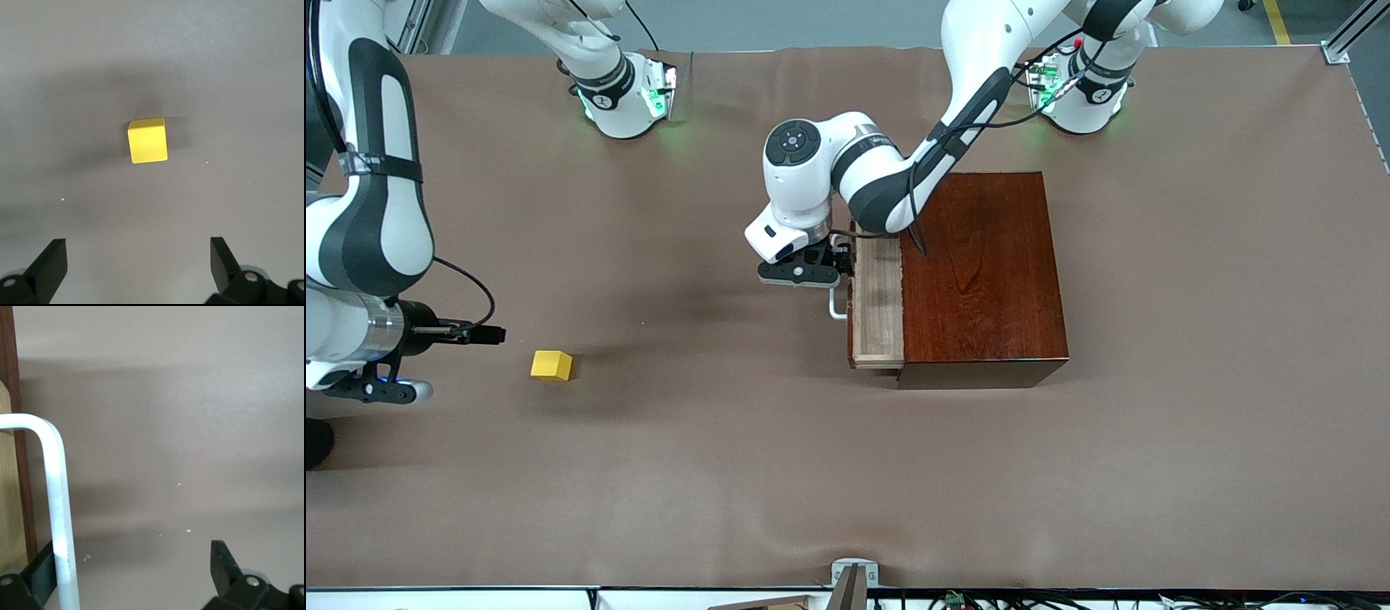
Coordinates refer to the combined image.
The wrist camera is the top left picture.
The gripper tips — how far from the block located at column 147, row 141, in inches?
approx. 7.1 in
